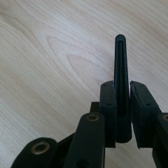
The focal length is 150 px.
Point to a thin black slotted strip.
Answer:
[120,63]

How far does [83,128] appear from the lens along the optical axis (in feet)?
0.211

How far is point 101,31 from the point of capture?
155mm

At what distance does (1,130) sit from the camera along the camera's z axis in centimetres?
15.3

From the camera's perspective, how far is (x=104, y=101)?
0.080 metres

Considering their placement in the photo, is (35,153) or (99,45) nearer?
(35,153)

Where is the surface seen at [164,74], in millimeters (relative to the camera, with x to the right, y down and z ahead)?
(79, -9, 140)

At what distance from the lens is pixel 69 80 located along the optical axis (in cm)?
15.2

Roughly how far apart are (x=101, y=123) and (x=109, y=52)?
0.325 feet

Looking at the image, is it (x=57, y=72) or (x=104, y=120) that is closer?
(x=104, y=120)

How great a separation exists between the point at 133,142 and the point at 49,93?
0.091 meters

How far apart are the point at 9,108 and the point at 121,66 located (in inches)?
4.43

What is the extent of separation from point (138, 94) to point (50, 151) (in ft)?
0.174

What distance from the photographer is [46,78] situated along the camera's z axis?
0.508 feet

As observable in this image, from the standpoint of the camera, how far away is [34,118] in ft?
0.494

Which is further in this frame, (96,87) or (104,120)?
(96,87)

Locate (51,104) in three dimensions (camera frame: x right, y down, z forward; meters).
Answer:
(-0.030, 0.019, 0.150)

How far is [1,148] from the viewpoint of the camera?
0.150m
